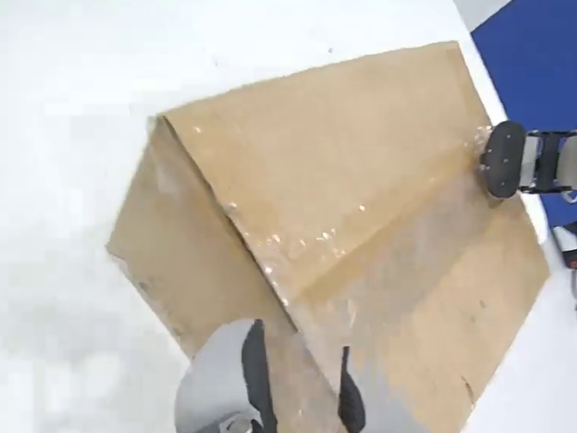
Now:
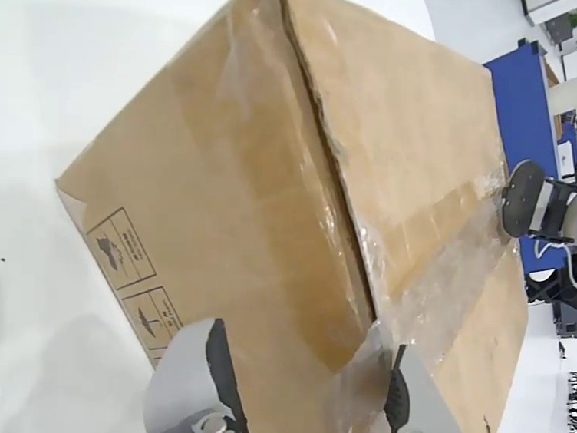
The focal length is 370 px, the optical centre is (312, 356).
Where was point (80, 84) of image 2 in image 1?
[110, 171]
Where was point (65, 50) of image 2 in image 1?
[95, 149]
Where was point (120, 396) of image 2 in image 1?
[173, 391]
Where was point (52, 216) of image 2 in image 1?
[108, 273]
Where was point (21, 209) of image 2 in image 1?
[86, 272]
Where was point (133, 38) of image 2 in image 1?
[142, 121]
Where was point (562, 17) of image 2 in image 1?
out of view
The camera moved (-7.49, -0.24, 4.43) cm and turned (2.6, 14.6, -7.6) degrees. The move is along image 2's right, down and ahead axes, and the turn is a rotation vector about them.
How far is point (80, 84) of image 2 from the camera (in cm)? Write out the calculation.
In image 1: (110, 171)
Lens distortion: too large to triangulate
Estimated depth ≈ 20.2 cm
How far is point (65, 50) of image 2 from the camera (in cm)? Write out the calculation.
In image 1: (95, 149)
Lens distortion: too large to triangulate
Estimated depth ≈ 19.5 cm
